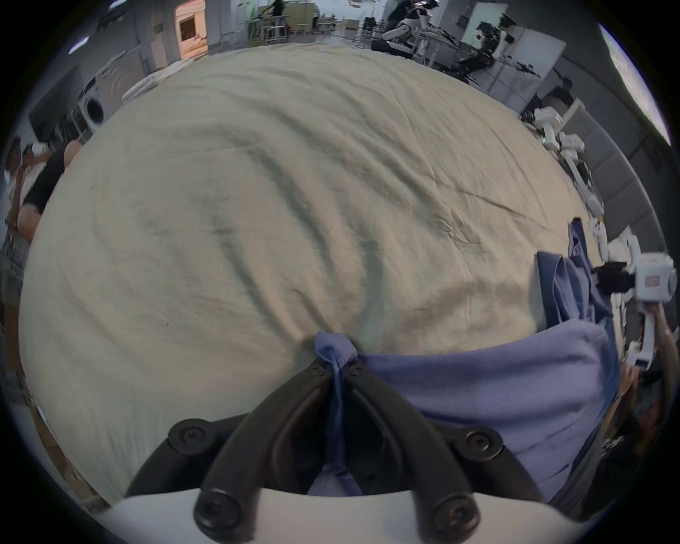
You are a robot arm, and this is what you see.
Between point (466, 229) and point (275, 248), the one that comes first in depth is point (275, 248).
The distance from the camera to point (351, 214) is 0.121 meters.
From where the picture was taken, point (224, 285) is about 0.098 meters away.
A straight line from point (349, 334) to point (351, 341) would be 0.004 meters long.
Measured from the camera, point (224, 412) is 0.081 meters away.
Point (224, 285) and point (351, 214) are 0.086 meters apart.
